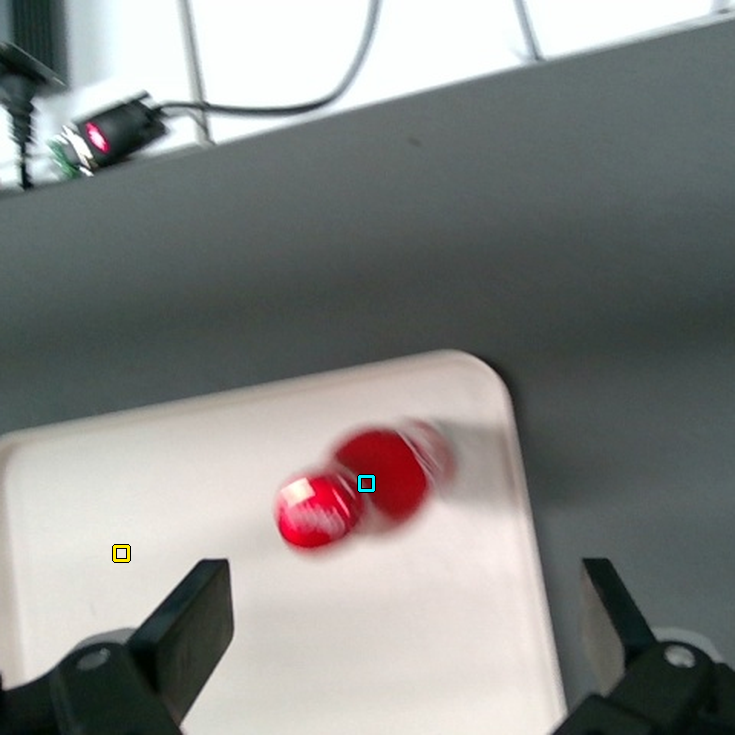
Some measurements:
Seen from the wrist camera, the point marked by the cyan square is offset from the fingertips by 2cm to the left.
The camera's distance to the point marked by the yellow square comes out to 40cm.
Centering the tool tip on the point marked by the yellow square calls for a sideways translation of 20cm to the left.
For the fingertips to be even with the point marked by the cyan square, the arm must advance 12cm.
